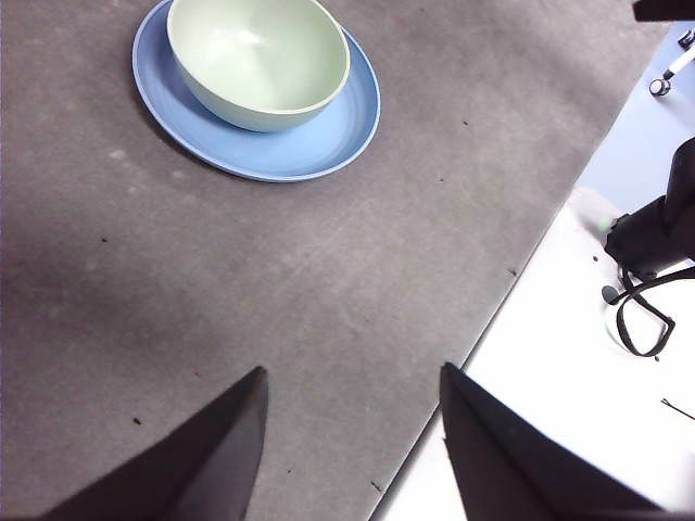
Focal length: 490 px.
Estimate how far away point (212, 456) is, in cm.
8.5
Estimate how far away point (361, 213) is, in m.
0.417
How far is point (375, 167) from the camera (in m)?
0.442
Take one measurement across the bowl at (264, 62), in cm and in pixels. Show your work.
Actual size ~ 13.2 cm
Edges: (179, 65), (349, 65)
Size in pixels = 349 - 179 = 170 px
